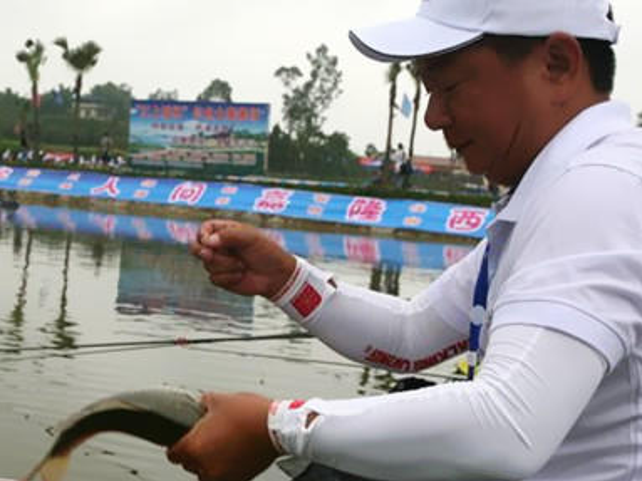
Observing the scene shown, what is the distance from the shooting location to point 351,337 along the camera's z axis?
231 centimetres

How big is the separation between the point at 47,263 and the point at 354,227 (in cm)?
1485

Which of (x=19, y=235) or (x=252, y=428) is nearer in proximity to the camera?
(x=252, y=428)

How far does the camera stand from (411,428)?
4.55 feet

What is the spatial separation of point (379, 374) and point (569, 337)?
691 cm

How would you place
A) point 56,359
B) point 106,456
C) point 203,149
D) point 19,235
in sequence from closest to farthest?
point 106,456
point 56,359
point 19,235
point 203,149

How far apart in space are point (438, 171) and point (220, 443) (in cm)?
6052

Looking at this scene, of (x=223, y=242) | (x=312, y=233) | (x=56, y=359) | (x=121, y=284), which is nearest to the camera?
(x=223, y=242)

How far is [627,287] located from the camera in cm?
139

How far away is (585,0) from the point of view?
1625 millimetres

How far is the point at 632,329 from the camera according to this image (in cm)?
140

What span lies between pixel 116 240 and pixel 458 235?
1098cm

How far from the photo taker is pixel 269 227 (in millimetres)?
27967

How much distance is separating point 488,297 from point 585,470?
1.19ft

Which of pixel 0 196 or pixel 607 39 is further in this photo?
pixel 0 196

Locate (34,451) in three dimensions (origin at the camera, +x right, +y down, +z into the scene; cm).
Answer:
(-153, 113, 523)

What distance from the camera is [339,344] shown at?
2.35 metres

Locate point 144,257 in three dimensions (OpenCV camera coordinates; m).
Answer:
(-2.86, 0.27, 16.13)

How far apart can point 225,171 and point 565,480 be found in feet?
118

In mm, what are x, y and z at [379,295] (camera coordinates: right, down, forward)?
(131, 127, 2332)

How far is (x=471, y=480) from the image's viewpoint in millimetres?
1400

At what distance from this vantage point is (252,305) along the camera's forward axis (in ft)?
38.1

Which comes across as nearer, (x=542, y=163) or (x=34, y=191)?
(x=542, y=163)
